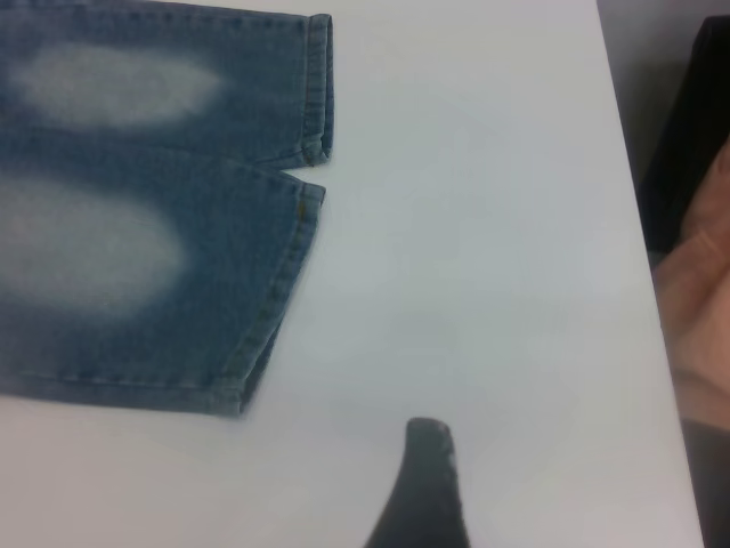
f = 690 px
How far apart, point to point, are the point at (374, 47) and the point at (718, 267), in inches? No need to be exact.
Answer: That's roughly 14 in.
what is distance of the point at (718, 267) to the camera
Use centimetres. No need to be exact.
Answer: It's about 63 cm away.
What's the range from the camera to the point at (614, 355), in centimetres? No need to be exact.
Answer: It's about 46 cm away.
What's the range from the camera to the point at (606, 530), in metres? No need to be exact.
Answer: 0.40 m.
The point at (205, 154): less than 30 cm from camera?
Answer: no
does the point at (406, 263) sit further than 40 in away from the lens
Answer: no
